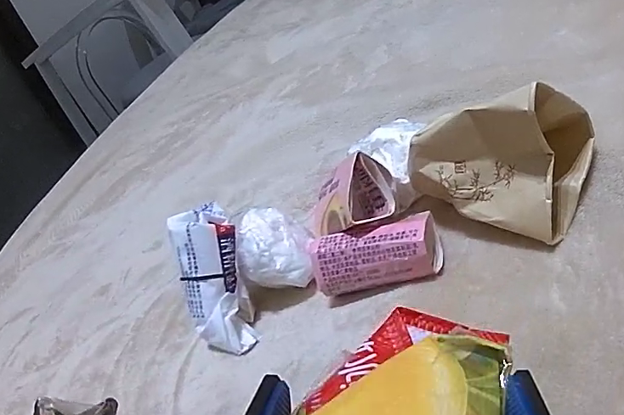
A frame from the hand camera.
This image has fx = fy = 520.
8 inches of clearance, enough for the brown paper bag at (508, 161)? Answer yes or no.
Yes.
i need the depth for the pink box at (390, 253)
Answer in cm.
25.5 centimetres.
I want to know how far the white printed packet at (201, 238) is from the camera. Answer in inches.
10.7 inches.
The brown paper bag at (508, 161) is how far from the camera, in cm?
25.2 centimetres.
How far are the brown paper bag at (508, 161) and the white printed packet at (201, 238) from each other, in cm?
16.7 centimetres.
